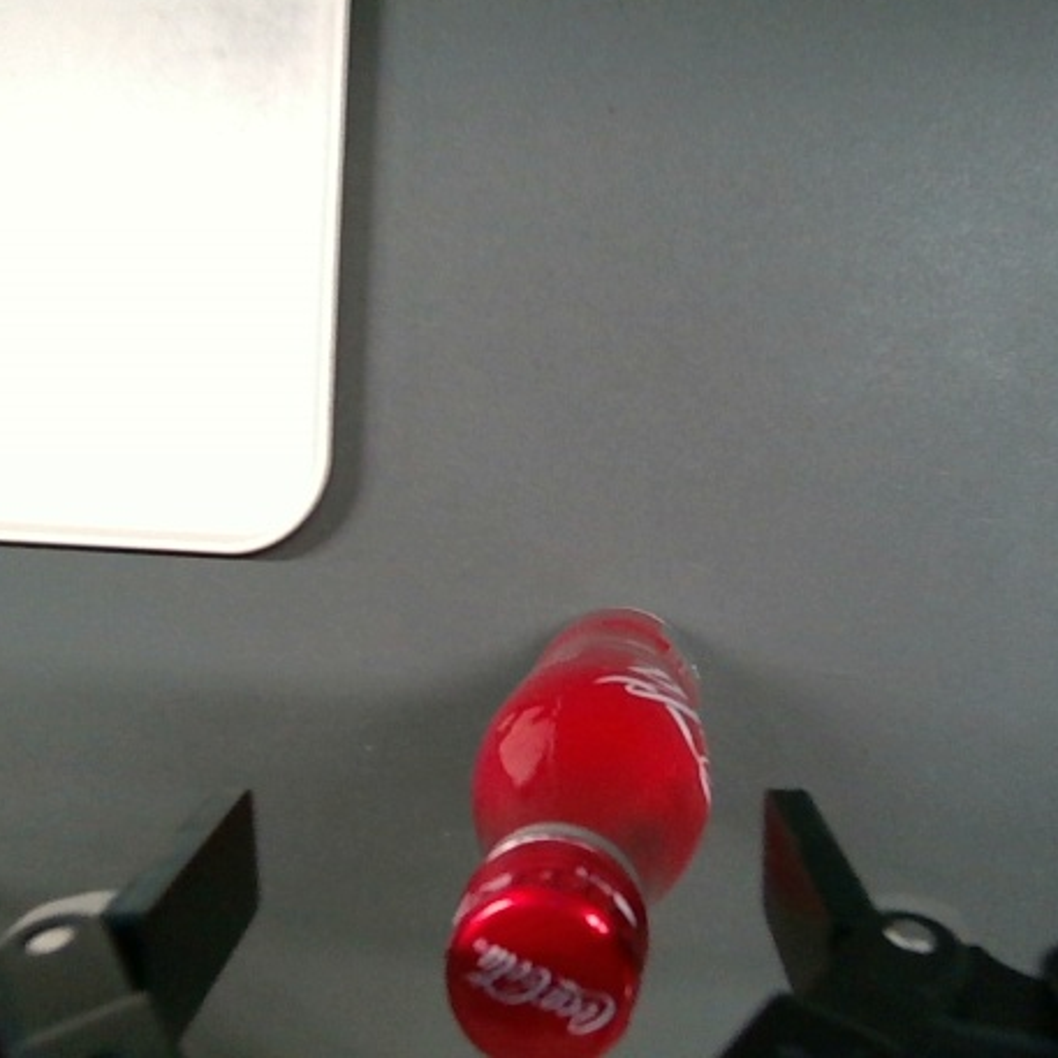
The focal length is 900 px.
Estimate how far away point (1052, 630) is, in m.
0.285
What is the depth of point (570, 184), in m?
0.298
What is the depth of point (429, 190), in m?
0.302
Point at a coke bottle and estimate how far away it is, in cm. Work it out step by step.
Pixel: (593, 762)
Endpoints: (474, 820), (692, 852)
Span in the image = √((692 − 474)² + (852 − 820)²) = 220 px
Real span ≈ 4.4 cm
Depth = focal length × real span / span in the image = 900 × 4.4 / 220 = 18.0 cm
